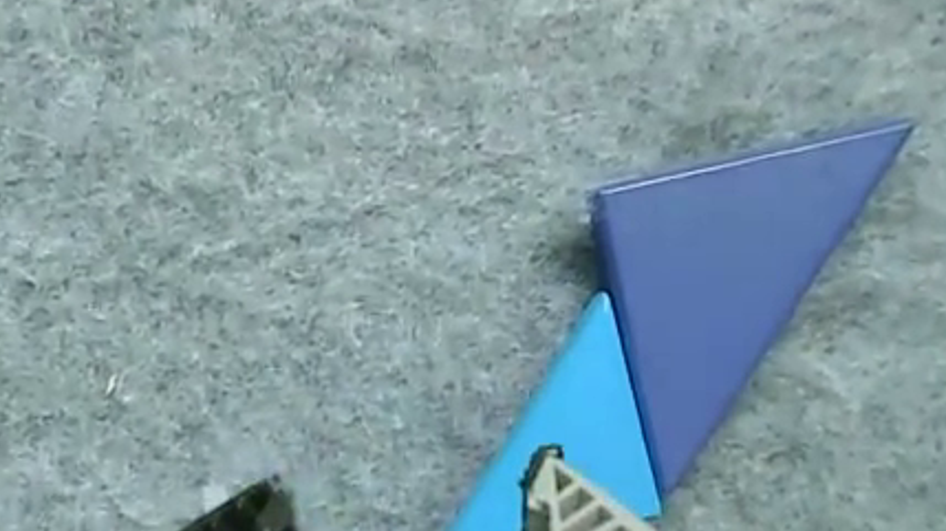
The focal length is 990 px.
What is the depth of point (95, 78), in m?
0.162
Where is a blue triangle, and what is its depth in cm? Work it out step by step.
Pixel: (713, 250)
Endpoints: (605, 188), (792, 313)
Size in the image = √((792 - 605)² + (313 - 188)²) = 225 px
Actual size ≈ 3.3 cm
Distance from the camera = focal length × actual size / size in the image = 990 × 3.3 / 225 = 14.5 cm
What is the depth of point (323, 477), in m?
0.159
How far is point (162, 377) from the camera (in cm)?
16.1
